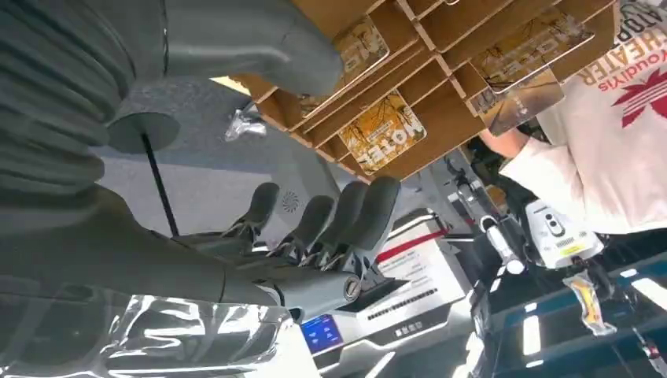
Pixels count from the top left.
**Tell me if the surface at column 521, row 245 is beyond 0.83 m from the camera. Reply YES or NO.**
YES

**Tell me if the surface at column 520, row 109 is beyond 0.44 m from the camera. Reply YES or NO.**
NO

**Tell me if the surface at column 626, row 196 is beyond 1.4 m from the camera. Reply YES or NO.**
NO

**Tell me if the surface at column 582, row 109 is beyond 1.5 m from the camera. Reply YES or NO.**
NO

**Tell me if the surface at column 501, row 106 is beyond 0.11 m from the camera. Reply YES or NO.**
YES

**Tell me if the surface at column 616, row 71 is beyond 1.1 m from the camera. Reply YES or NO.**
NO

